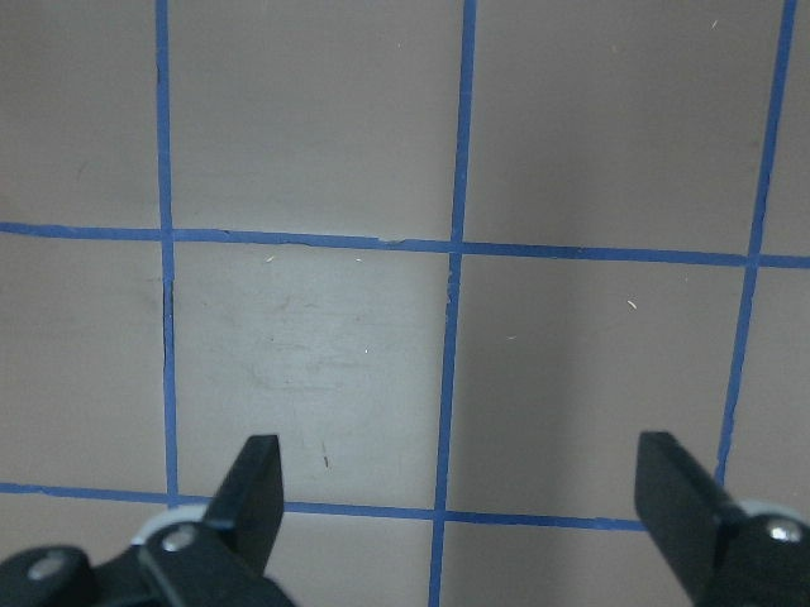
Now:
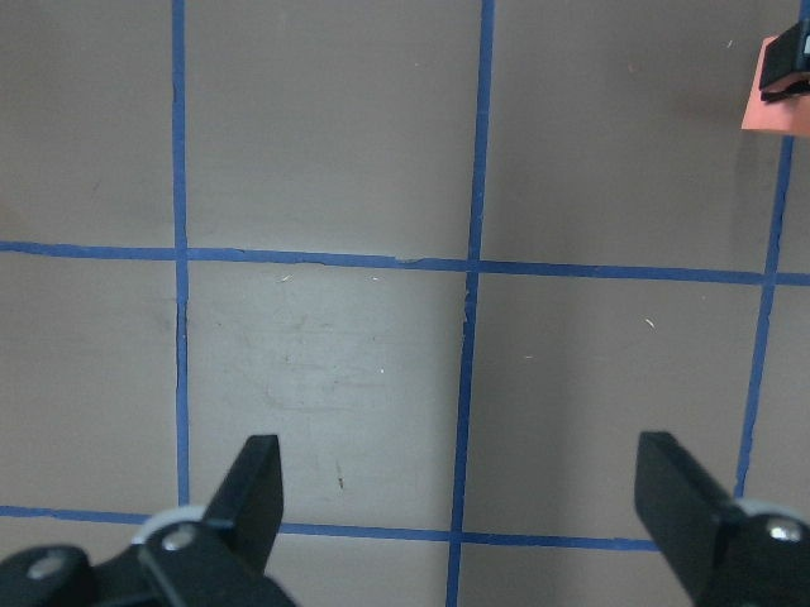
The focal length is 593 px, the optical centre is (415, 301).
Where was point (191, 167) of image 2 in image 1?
[176, 148]
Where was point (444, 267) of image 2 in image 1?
[427, 248]
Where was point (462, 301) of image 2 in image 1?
[445, 282]
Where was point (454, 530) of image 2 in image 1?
[438, 509]
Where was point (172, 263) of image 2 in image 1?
[158, 244]
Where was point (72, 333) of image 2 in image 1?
[61, 313]
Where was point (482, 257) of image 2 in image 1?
[465, 238]
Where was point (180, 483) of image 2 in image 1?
[168, 461]
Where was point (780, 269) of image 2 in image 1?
[763, 251]
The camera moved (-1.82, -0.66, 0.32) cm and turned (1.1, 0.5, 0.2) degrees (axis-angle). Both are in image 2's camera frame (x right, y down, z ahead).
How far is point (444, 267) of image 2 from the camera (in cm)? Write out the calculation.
Match in image 1: (427, 248)
Lens distortion: small
Without the rotation = (427, 248) rotated by (-1.1, -0.5, -0.2) degrees = (422, 259)
Disparity in x = 422 - 444 = -22 px
Pixels from centre = 422 - 415 = 7 px
Depth = (focal length * move right - pixels from centre * move ahead) / disparity = (593 * (-1.82) - 7 * 0.32) / (-22) = (-1079.26 - 2.24) / (-22) = -1081.5 / (-22) = 49.2 cm
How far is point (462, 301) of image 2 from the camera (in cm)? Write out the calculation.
Match in image 1: (445, 282)
Lens distortion: small
Without the rotation = (445, 282) rotated by (-1.1, -0.5, -0.2) degrees = (440, 293)
Disparity in x = 440 - 462 = -22 px
Pixels from centre = 440 - 415 = 25 px
Depth = (focal length * move right - pixels from centre * move ahead) / disparity = (593 * (-1.82) - 25 * 0.32) / (-22) = (-1079.26 - 8) / (-22) = -1087.26 / (-22) = 49.4 cm
